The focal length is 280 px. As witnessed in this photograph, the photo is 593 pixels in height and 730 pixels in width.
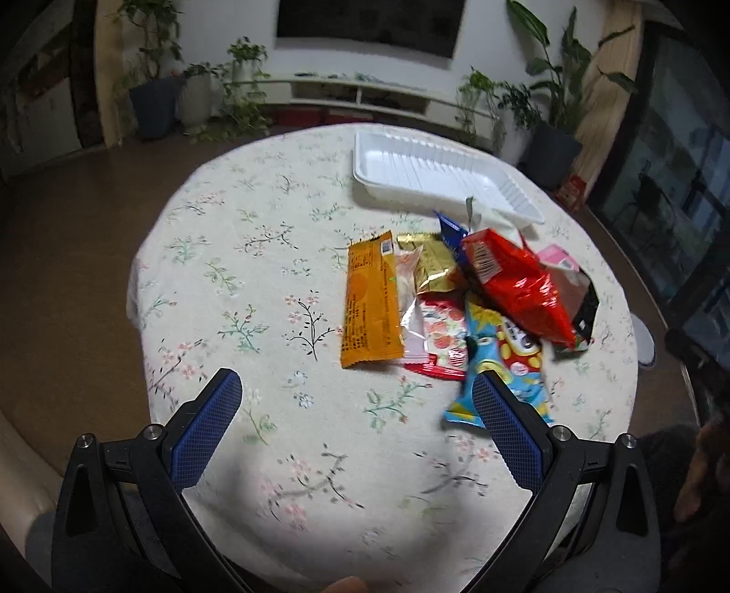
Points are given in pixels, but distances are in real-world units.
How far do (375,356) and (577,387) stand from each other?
197 millimetres

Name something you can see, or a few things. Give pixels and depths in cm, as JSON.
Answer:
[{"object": "orange packet", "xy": [370, 304], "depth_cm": 21.0}, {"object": "floral cloth", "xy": [256, 292], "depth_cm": 20.5}, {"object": "empty white tray", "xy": [437, 176], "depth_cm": 38.1}, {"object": "red bag", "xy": [515, 285], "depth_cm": 20.5}, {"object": "light-blue cartoon packet", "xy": [506, 370], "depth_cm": 18.2}]

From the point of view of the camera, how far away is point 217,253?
0.225m

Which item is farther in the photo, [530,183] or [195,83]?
[195,83]

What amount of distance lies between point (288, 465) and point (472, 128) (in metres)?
2.142

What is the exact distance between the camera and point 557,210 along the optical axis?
1.341 feet

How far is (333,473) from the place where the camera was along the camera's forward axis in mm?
133

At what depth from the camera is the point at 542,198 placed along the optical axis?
1.418 ft

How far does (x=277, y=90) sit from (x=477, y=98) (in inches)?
54.53

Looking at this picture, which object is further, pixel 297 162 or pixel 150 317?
pixel 297 162

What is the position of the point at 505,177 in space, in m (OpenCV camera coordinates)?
(0.260, -0.200, 0.411)

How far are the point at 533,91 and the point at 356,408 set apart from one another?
2599 mm

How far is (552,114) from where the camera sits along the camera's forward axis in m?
1.464

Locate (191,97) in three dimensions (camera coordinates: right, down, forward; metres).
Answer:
(-1.202, -1.424, 1.424)

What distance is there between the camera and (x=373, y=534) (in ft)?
0.368

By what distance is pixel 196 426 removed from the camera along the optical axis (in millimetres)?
67

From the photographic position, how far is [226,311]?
0.189m

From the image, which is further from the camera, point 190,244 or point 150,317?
point 190,244
